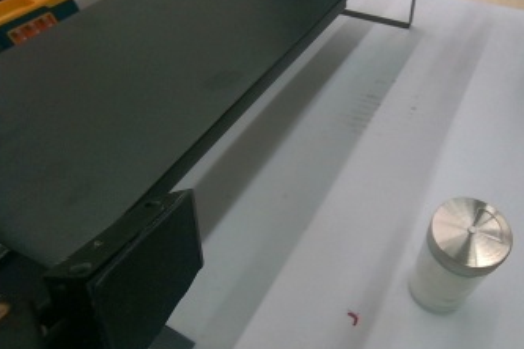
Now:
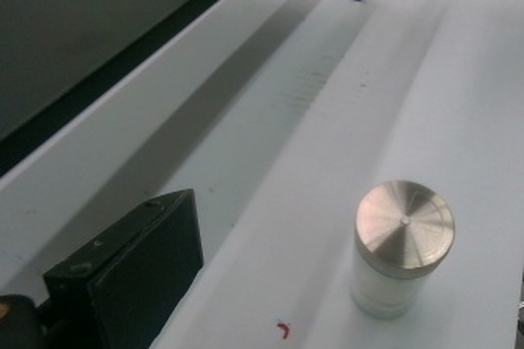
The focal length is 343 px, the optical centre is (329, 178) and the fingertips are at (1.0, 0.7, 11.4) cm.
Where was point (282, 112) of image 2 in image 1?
[343, 130]
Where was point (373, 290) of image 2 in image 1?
[436, 285]
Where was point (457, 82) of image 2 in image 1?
[500, 106]
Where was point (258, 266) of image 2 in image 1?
[329, 264]
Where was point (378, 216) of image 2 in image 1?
[449, 224]
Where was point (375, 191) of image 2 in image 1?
[447, 204]
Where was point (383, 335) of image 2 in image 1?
[438, 327]
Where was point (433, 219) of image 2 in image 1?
[495, 231]
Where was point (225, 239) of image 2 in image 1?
[300, 240]
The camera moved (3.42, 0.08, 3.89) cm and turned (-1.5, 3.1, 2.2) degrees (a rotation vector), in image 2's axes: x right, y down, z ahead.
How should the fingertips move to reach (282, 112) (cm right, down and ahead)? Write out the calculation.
Match in image 1: (343, 130)
Lens distortion: small
Without the rotation = (343, 130) rotated by (1.5, -3.1, -2.2) degrees = (322, 121)
Parallax in x = 322 - 282 = 40 px
Pixels from centre = 322 - 329 = -7 px
Depth = (focal length * move right - pixels from centre * move ahead) / parallax = (343 * 3.42 - (-7) * 3.89) / 40 = (1173.06 - (-27.23)) / 40 = 1200.29 / 40 = 30.0 cm
Right of the camera = (x - centre x) * depth / focal length = (282 - 329) * 30.0 / 343 = -4.1 cm
Down from the camera = (y - centre y) * depth / focal length = (112 - 178) * 30.0 / 343 = -5.8 cm
From the fingertips = (right, down, depth) - fingertips = (-4.1, -5.8, 30.0) - (1.0, 0.7, 11.4) = (-5.1, -6.5, 18.6) cm
Between the fingers? no
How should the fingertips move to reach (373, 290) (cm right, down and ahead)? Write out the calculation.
Match in image 1: (436, 285)
Lens distortion: small
Without the rotation = (436, 285) rotated by (1.5, -3.1, -2.2) degrees = (419, 270)
Parallax in x = 419 - 373 = 46 px
Pixels from centre = 419 - 329 = 90 px
Depth = (focal length * move right - pixels from centre * move ahead) / parallax = (343 * 3.42 - 90 * 3.89) / 46 = (1173.06 - 350.1) / 46 = 822.96 / 46 = 17.9 cm
Right of the camera = (x - centre x) * depth / focal length = (373 - 329) * 17.9 / 343 = 2.3 cm
Down from the camera = (y - centre y) * depth / focal length = (290 - 178) * 17.9 / 343 = 5.8 cm
From the fingertips = (right, down, depth) - fingertips = (2.3, 5.8, 17.9) - (1.0, 0.7, 11.4) = (1.3, 5.1, 6.5) cm
Between the fingers? no
